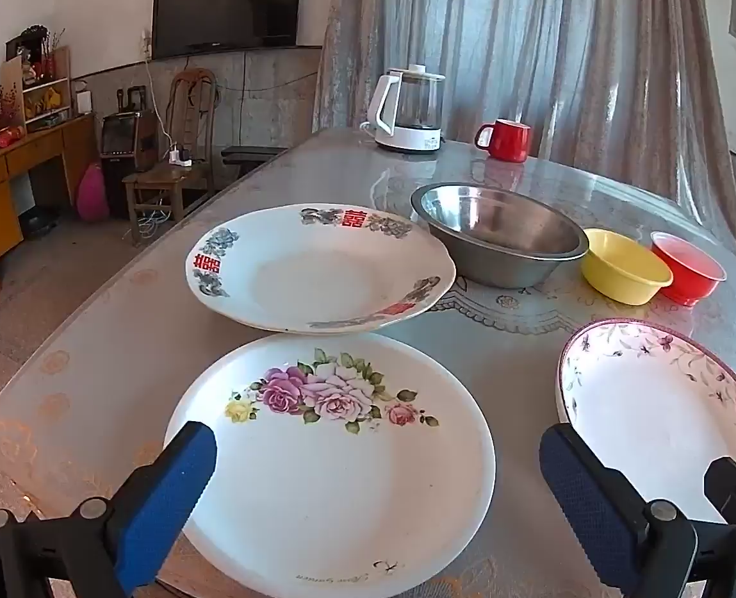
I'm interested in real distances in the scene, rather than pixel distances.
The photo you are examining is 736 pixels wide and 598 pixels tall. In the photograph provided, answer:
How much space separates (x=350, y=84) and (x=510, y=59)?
2.676ft

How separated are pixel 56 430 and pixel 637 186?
2107mm

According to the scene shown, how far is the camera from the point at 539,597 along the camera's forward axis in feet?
0.414

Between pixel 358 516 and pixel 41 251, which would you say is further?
pixel 41 251

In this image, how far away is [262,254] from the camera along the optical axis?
0.323 m

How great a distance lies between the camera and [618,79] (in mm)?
1381

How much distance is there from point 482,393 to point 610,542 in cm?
17.4

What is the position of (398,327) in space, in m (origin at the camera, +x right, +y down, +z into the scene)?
(0.022, 0.021, 0.281)

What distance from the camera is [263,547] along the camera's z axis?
13.9 cm

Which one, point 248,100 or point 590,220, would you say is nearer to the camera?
point 590,220

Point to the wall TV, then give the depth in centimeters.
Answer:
(230,0), 162.5 centimeters

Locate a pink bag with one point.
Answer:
[91, 191]

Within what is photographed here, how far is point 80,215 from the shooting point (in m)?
2.148

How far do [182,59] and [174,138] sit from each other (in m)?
0.503

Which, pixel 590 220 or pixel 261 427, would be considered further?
pixel 590 220

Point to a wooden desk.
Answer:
[4,181]

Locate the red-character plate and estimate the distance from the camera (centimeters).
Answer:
(319, 265), 33.0 centimeters

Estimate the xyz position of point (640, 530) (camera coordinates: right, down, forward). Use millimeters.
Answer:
(54, 45, 54)

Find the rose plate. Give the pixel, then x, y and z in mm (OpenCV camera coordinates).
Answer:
(331, 470), at (-18, 83, 178)

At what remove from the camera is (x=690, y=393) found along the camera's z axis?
8.94 inches

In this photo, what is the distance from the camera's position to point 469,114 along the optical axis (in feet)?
5.775

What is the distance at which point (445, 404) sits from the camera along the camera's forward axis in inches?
7.78
